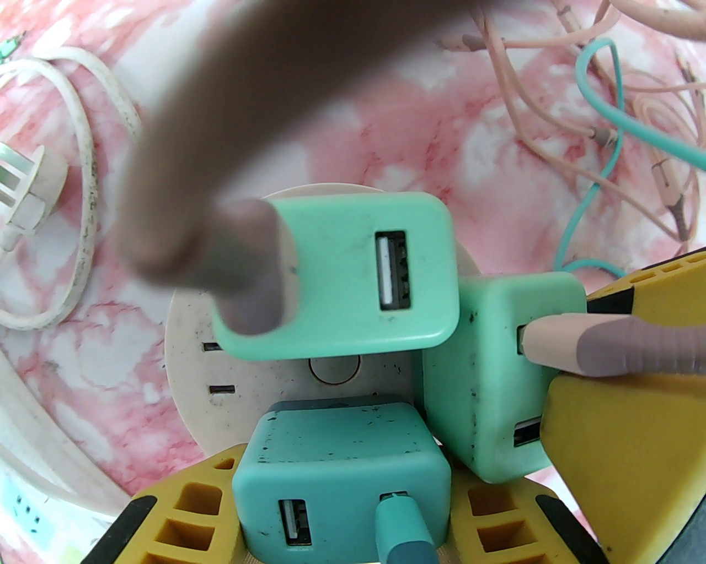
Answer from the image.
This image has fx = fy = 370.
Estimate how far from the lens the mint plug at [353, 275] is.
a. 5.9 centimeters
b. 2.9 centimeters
a. 5.9 centimeters
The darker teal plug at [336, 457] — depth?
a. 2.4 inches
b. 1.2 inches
a. 2.4 inches
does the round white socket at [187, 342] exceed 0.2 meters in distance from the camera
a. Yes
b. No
b. No
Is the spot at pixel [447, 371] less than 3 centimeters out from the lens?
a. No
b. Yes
a. No
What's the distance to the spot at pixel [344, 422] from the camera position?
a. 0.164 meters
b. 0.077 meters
b. 0.077 meters
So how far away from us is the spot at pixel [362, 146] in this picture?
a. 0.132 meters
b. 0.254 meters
a. 0.132 meters
